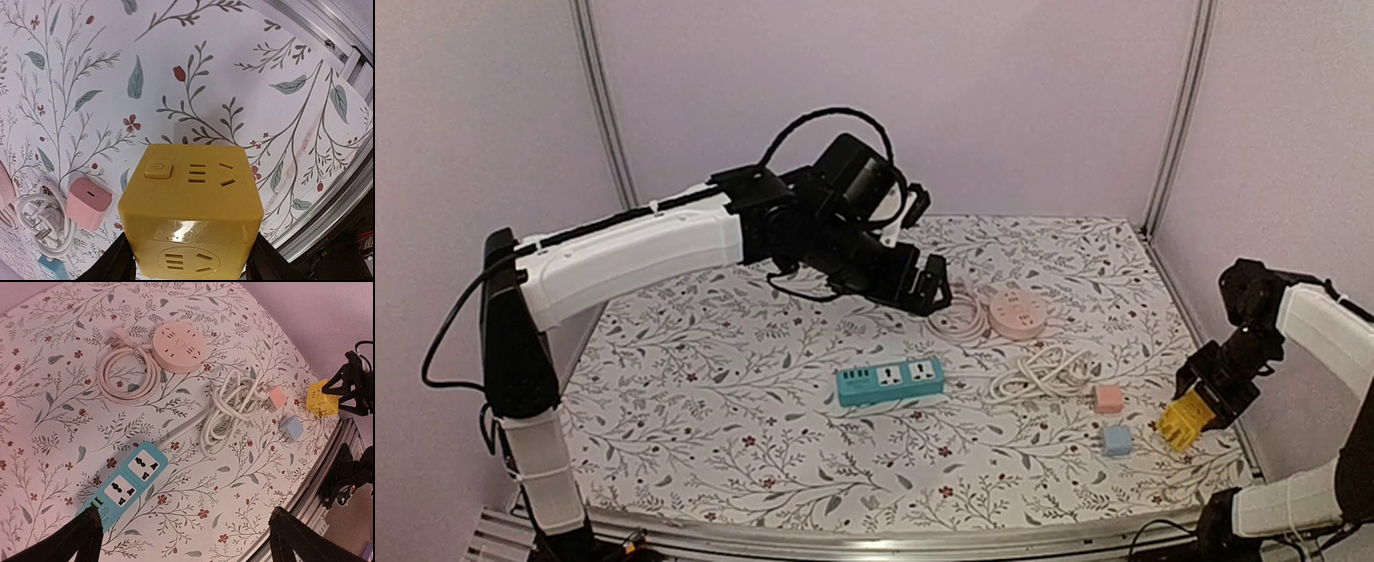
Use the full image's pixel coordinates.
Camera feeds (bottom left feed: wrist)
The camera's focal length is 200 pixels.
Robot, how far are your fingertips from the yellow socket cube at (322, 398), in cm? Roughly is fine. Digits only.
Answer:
40
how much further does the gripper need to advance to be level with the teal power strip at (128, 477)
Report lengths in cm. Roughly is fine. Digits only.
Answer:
14
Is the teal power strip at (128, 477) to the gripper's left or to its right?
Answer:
left
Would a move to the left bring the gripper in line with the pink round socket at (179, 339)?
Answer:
Yep
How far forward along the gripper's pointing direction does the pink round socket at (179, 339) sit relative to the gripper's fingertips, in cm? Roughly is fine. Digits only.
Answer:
31
